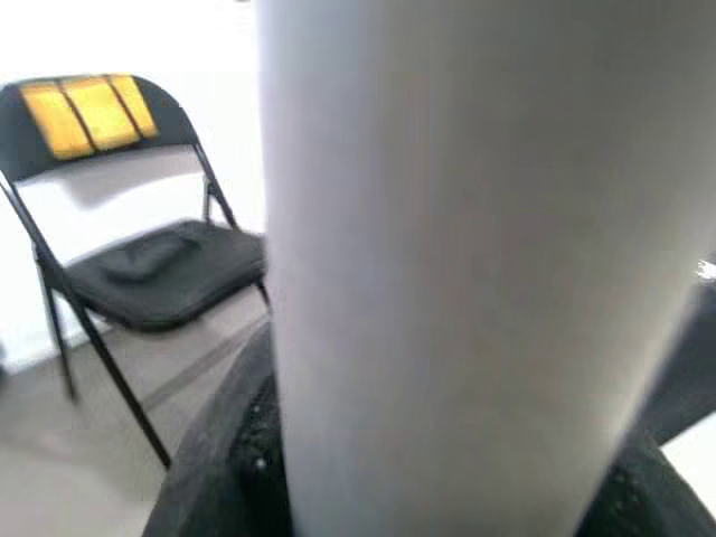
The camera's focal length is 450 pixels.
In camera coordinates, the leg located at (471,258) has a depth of 5.2 cm.
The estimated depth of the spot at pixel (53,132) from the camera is 82.9 cm.
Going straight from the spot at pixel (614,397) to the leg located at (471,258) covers 3.2 cm.
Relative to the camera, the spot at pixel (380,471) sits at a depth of 6.8 cm.
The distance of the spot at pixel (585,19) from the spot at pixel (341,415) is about 5.6 cm.
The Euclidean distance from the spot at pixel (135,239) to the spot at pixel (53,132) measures 23.8 cm.
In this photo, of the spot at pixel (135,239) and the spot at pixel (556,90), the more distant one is the spot at pixel (135,239).
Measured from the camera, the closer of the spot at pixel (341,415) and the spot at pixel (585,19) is the spot at pixel (585,19).
